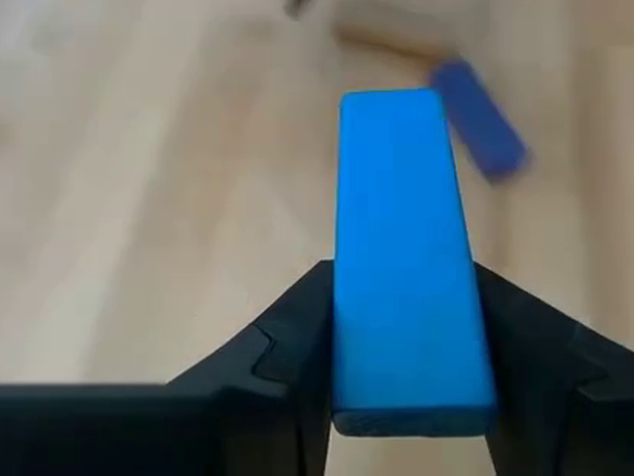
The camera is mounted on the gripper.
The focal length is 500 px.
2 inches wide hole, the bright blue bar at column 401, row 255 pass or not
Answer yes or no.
Yes
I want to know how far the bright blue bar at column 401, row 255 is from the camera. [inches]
3.6 inches
